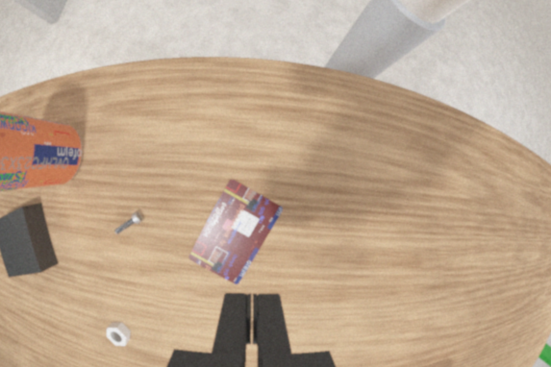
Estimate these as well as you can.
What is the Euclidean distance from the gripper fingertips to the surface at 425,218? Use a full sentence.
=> The Euclidean distance from the gripper fingertips to the surface at 425,218 is 0.217 metres.
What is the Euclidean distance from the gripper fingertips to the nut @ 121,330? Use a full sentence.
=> The Euclidean distance from the gripper fingertips to the nut @ 121,330 is 0.209 metres.
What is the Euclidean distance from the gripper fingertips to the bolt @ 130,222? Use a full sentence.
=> The Euclidean distance from the gripper fingertips to the bolt @ 130,222 is 0.155 metres.
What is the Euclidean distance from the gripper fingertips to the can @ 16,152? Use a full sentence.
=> The Euclidean distance from the gripper fingertips to the can @ 16,152 is 0.199 metres.
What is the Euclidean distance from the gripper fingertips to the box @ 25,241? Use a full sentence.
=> The Euclidean distance from the gripper fingertips to the box @ 25,241 is 0.267 metres.
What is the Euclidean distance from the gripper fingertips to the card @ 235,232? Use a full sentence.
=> The Euclidean distance from the gripper fingertips to the card @ 235,232 is 0.111 metres.
